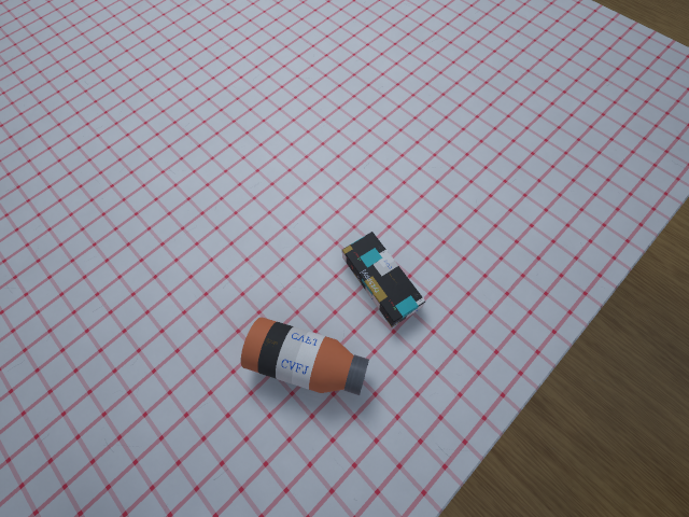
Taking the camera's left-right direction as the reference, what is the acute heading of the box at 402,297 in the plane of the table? 57 degrees
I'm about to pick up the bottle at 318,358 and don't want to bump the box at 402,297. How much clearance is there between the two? 38 mm
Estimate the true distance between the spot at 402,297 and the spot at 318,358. 94 mm
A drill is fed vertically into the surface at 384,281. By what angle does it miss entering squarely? 0 degrees
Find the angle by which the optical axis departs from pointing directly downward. 23 degrees
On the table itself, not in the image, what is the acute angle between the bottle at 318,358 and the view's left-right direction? 17 degrees
